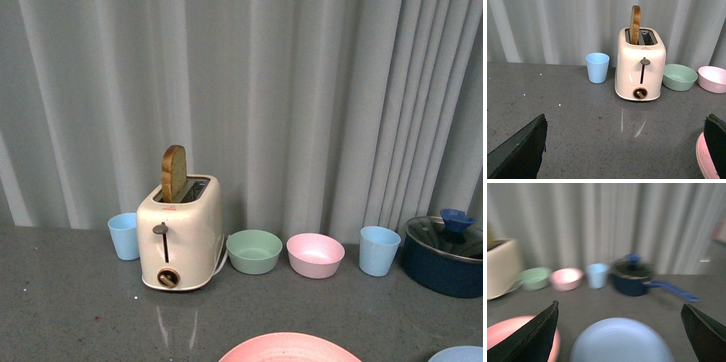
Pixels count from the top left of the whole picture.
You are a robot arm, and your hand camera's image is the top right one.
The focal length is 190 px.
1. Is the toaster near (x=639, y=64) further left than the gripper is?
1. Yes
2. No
2
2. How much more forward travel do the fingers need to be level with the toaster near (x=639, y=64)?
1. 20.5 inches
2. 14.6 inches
2
